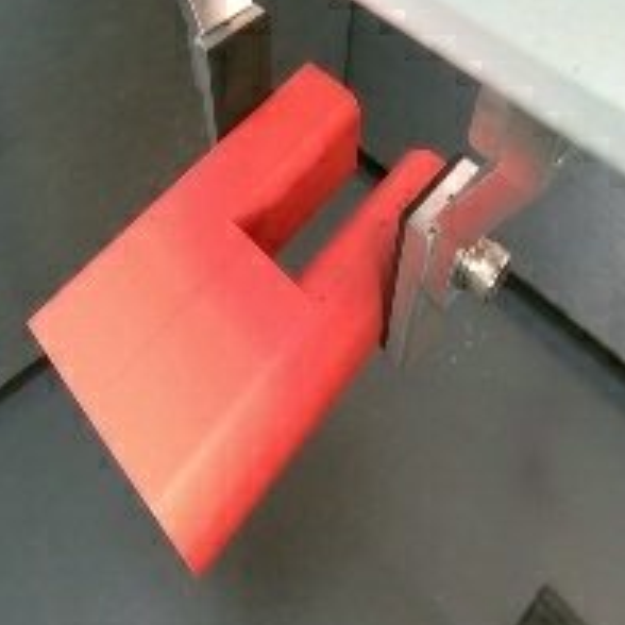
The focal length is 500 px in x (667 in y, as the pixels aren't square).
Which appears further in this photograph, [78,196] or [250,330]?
[78,196]

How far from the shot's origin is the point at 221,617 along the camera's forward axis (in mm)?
188

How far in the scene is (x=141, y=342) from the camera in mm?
113

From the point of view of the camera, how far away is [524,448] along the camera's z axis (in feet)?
0.765

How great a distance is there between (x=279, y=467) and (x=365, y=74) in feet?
0.852

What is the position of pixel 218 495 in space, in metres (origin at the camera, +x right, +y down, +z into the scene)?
(-0.020, 0.029, 0.103)

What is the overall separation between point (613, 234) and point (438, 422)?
0.380 ft

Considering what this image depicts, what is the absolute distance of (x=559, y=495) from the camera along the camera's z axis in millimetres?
222

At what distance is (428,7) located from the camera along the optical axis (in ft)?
0.251

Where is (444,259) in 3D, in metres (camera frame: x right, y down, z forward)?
(0.029, -0.009, 0.112)

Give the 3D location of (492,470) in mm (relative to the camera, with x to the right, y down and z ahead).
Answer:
(82, 54, 226)

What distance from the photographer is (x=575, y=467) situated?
0.229m

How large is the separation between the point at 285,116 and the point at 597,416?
0.634ft

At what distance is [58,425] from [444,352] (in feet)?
0.625

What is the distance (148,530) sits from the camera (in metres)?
0.203

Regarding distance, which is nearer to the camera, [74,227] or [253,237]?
[253,237]

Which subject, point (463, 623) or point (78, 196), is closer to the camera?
point (463, 623)

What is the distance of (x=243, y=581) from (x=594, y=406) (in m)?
0.180

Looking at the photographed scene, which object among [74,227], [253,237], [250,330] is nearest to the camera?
[250,330]

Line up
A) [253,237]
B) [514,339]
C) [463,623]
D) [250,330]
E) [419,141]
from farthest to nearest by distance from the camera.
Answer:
[419,141] > [514,339] > [463,623] > [253,237] > [250,330]

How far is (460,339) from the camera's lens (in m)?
0.263

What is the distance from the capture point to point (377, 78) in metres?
0.323

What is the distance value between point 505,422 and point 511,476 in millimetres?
22
